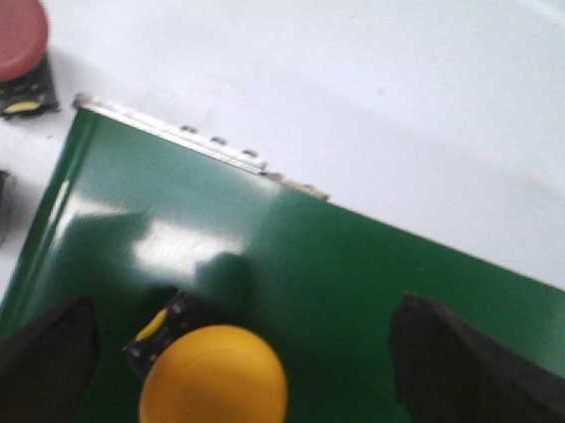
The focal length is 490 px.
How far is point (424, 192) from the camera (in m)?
0.302
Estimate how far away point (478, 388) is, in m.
0.082
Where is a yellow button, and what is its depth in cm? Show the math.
Position in the image: (213, 401)
Edge pixels: (140, 402), (286, 402)
Apparent size = 286 − 140 = 146 px
Real size ≈ 4.2 cm
Distance from the camera = focal length × real size / apparent size = 490 × 4.2 / 146 = 14.1 cm
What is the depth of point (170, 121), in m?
0.263
